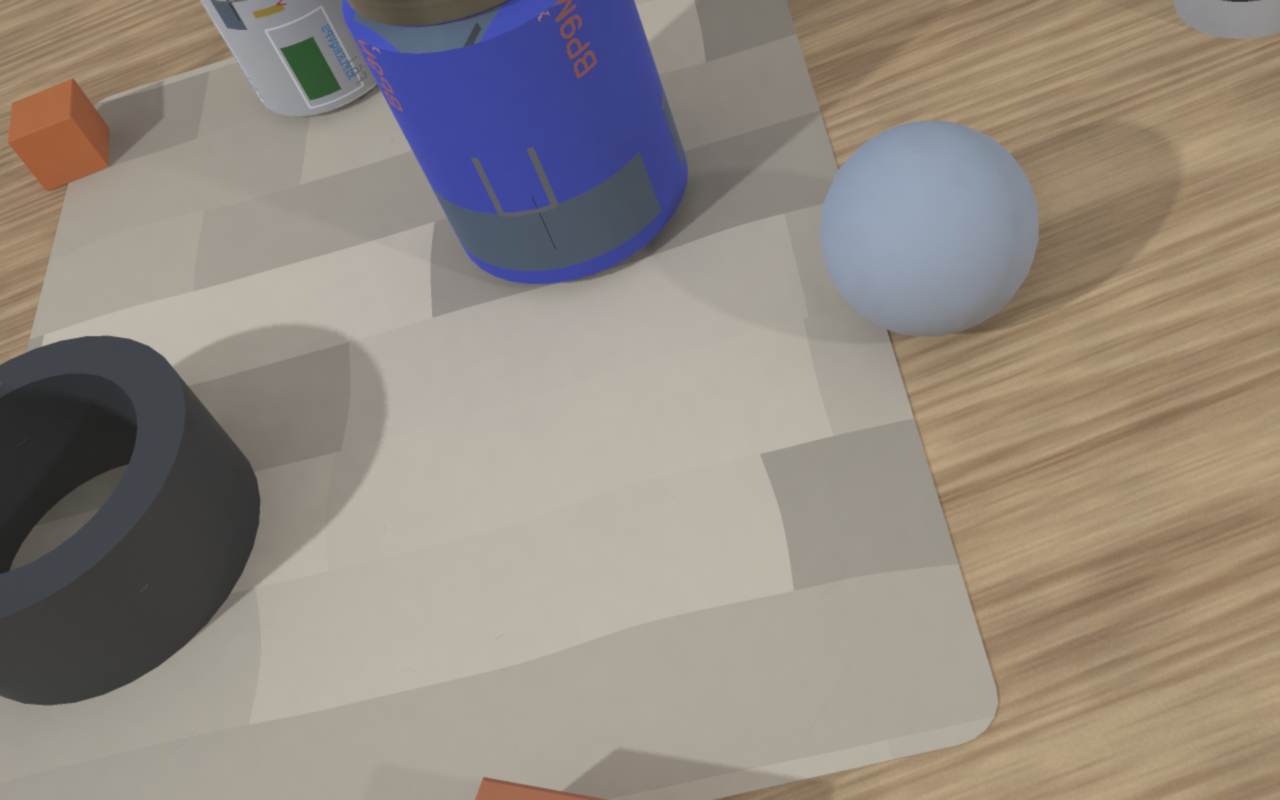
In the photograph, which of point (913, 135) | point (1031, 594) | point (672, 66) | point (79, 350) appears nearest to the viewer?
point (1031, 594)

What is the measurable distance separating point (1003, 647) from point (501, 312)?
8.26 inches

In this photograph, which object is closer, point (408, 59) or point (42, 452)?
point (408, 59)

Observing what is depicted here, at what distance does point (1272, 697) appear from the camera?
1.087 feet

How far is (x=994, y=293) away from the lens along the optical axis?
39.2cm

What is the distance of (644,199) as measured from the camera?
466 mm

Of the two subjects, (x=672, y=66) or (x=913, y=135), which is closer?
(x=913, y=135)

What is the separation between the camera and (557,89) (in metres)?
0.421

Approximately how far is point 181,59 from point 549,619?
1.243ft

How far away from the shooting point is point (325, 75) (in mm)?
569

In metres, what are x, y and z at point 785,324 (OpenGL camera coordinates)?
(0.046, 0.024, -0.445)

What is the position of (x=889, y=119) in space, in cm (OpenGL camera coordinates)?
(8.7, 9.8, -49.2)

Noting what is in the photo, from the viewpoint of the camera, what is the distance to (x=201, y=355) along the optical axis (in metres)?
0.513

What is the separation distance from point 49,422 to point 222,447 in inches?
2.66

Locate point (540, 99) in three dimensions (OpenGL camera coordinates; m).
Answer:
(-0.030, 0.089, -0.420)

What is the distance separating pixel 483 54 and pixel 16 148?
284mm

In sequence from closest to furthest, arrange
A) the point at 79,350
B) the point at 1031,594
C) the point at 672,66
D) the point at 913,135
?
the point at 1031,594 → the point at 913,135 → the point at 79,350 → the point at 672,66

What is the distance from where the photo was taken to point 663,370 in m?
0.447

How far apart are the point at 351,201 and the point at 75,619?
20.6 centimetres

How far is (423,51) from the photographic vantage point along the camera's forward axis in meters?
0.406

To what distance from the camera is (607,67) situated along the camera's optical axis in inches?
16.89

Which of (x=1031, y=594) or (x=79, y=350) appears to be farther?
(x=79, y=350)

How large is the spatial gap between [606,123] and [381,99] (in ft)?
0.584
